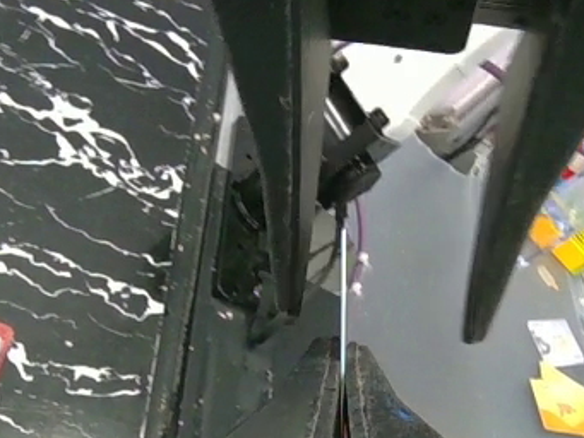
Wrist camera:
Query: Distance between pixel x=31, y=213 and pixel x=149, y=182 please
Report lengths in millimeters.
Result: 97
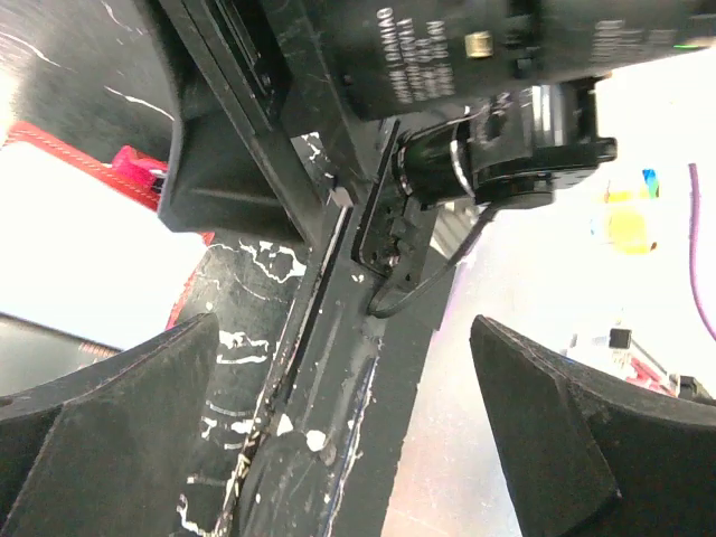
Query: Distance between pixel x=501, y=495 and pixel x=644, y=510 please
Report lengths in millimeters.
Result: 437
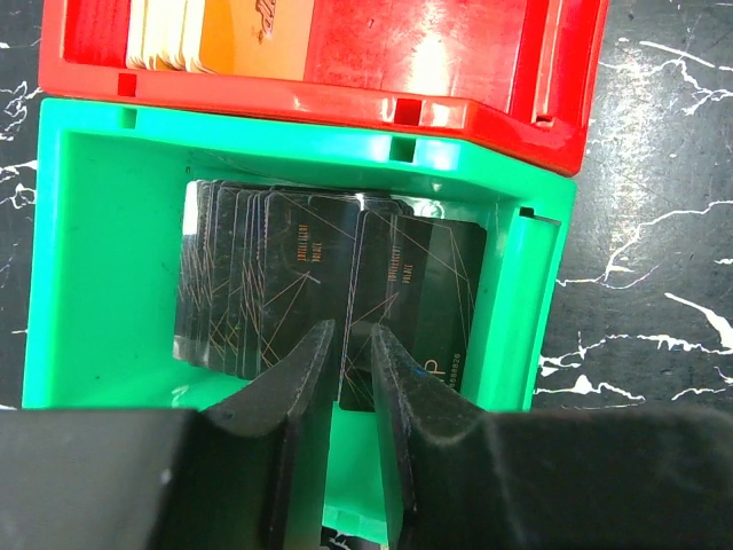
Query: Distance between pixel x=527, y=34 and pixel x=363, y=401 please
Report lengths in millimeters.
Result: 159
